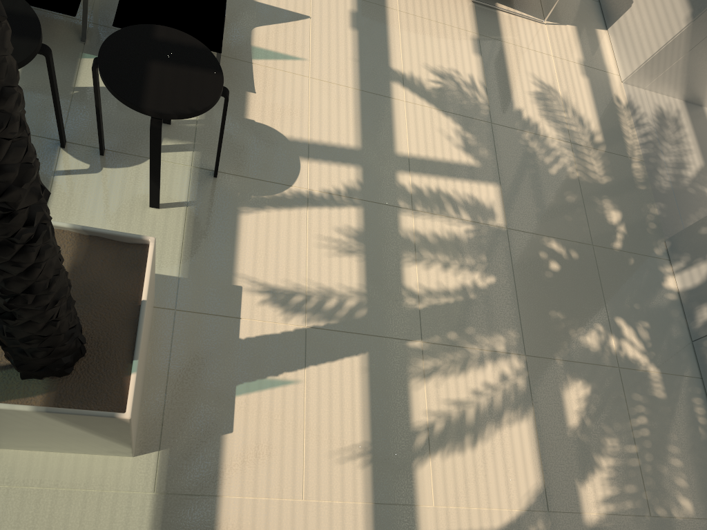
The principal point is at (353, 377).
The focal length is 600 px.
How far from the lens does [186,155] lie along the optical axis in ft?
13.7

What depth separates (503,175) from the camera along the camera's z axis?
5076mm

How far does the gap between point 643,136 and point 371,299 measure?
12.2 feet

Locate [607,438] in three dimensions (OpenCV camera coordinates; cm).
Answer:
(182, 44, 432)

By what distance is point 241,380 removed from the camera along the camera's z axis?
3.65m

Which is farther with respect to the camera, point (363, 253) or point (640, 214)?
point (640, 214)

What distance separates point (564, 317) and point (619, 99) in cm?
291

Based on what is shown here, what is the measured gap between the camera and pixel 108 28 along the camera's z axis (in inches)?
173

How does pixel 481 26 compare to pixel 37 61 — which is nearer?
pixel 37 61

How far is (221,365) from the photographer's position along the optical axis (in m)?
3.65

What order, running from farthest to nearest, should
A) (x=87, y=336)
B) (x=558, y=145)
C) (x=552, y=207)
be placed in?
(x=558, y=145) > (x=552, y=207) > (x=87, y=336)

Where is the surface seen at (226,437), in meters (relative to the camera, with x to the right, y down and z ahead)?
(-0.73, 0.35, 3.48)

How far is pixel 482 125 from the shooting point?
5247 mm

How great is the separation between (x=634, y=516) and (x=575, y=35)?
16.4 ft

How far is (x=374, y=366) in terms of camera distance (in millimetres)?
3968

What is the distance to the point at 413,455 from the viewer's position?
12.5 ft

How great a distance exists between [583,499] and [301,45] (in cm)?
415

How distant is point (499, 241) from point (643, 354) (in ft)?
4.74

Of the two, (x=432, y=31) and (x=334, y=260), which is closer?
(x=334, y=260)

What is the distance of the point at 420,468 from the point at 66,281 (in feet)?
7.63

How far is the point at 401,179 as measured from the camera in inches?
185

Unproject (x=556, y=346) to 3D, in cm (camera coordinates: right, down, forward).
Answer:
(152, -23, 451)

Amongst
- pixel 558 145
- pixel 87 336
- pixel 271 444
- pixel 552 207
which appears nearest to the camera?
pixel 87 336
